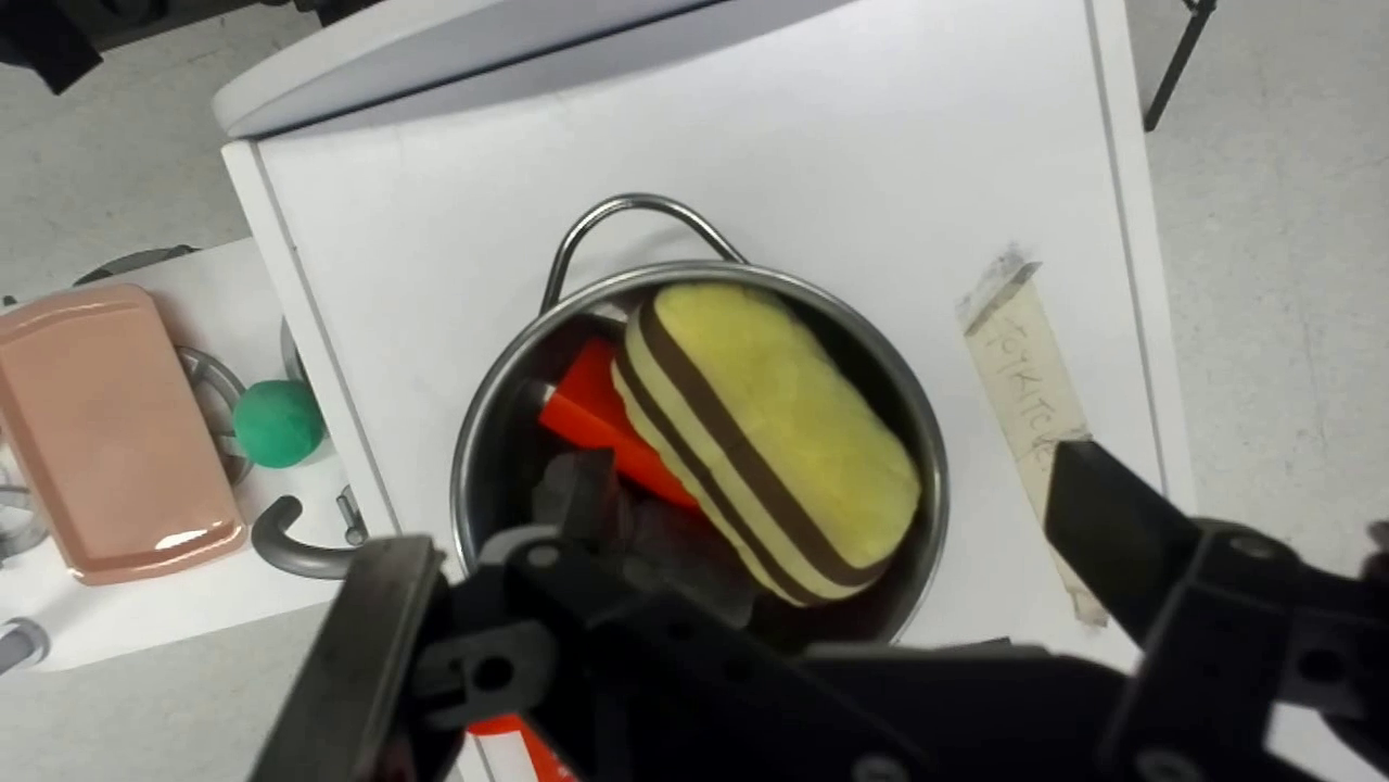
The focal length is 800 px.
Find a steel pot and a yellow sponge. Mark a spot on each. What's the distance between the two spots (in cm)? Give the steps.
Steel pot: at (504, 452), depth ~ 21.6 cm
Yellow sponge: at (778, 449), depth ~ 18.2 cm
Difference across the image ~ 7.1 cm
Depth difference = 21.6 - 18.2 = 3.4 cm
Straight-line distance = sqrt(difference across the image**2 + depth difference**2) = sqrt(7.1**2 + 3.4**2) = 7.9 cm
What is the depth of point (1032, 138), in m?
0.231
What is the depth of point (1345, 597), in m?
0.112
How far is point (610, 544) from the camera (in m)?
0.135
